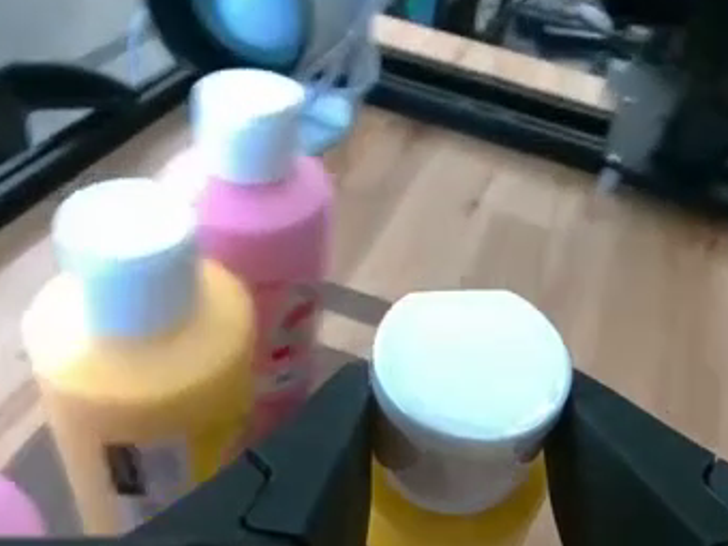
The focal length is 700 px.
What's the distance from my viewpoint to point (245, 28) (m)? 0.418m
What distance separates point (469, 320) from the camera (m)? 0.100m
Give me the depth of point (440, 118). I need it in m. 0.542m
